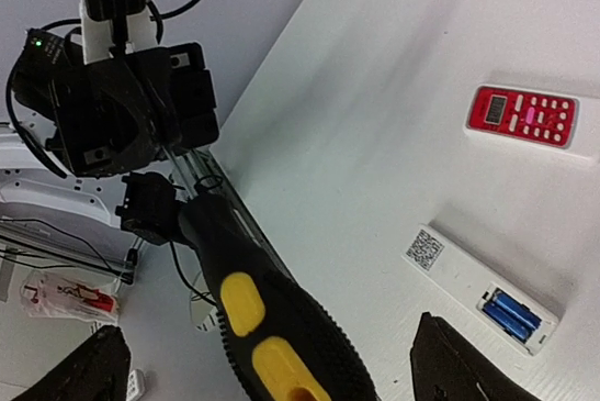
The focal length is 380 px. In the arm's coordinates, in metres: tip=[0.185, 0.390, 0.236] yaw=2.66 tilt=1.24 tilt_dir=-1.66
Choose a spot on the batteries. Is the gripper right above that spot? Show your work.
Batteries: at (510, 315)
Going straight down, the gripper lands at: (503, 340)
Error right in the image ≈ 0.014 m
Error up in the image ≈ 0.016 m
Image right, in the arm's axes = (cos(yaw), sin(yaw)) = (cos(2.66), sin(2.66)) = (-0.886, 0.463)
Image up, in the arm's axes = (-sin(yaw), cos(yaw)) = (-0.463, -0.886)
Move = error right × image right + error up × image up = 0.014 × (-0.886, 0.463) + 0.016 × (-0.463, -0.886) = (-0.020, -0.008) m
Goal = tip + move = (0.185, 0.390) + (-0.020, -0.008) = (0.165, 0.382) m
Distance to move = √((-0.020)² + (-0.008)²) = 0.022 m
Lined up (within 0.02 m)? 0.022 ≥ 0.02, so no
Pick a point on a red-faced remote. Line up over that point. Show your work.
Red-faced remote: at (536, 119)
Going straight down, the gripper lands at: (503, 340)
Error right in the image ≈ 0.084 m
Error up in the image ≈ 0.155 m
Image right, in the arm's axes = (cos(yaw), sin(yaw)) = (cos(2.66), sin(2.66)) = (-0.886, 0.463)
Image up, in the arm's axes = (-sin(yaw), cos(yaw)) = (-0.463, -0.886)
Move = error right × image right + error up × image up = 0.084 × (-0.886, 0.463) + 0.155 × (-0.463, -0.886) = (-0.146, -0.098) m
Goal = tip + move = (0.185, 0.390) + (-0.146, -0.098) = (0.039, 0.292) m
Distance to move = √((-0.146)² + (-0.098)²) = 0.176 m
Lined up already (within 0.02 m)? 0.176 ≥ 0.02, so no
